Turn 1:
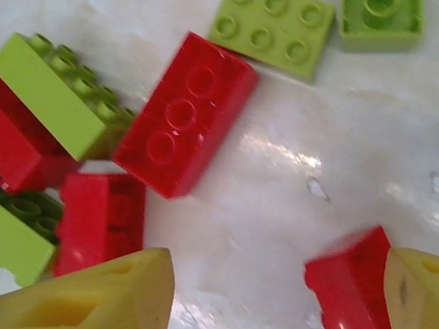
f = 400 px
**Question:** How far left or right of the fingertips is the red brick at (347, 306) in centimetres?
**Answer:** 2.4 cm right.

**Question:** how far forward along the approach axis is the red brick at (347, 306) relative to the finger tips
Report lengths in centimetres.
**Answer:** Still 2.5 cm.

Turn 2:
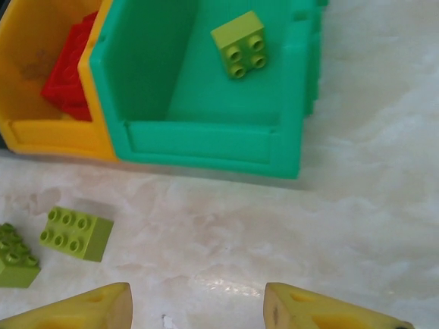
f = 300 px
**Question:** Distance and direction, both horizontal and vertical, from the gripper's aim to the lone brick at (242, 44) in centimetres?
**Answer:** Roughly 3.1 cm right and 7.1 cm up.

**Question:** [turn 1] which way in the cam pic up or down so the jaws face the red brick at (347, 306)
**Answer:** Go down.

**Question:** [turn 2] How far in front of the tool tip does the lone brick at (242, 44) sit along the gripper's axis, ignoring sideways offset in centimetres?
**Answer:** 15.1 cm from the fingertips.

